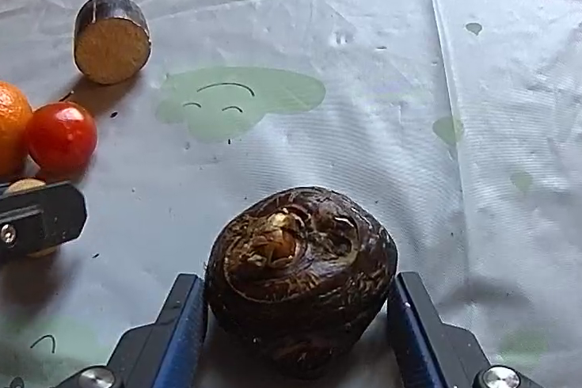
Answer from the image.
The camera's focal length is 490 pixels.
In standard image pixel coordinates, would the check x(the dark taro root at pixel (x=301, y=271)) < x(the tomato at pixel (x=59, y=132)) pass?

no

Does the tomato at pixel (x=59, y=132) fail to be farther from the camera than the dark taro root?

no

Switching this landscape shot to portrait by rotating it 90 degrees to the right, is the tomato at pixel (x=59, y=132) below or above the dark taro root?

above

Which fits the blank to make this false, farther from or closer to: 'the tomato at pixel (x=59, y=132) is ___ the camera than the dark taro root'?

closer to

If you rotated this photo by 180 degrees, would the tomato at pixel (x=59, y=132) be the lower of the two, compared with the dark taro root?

yes

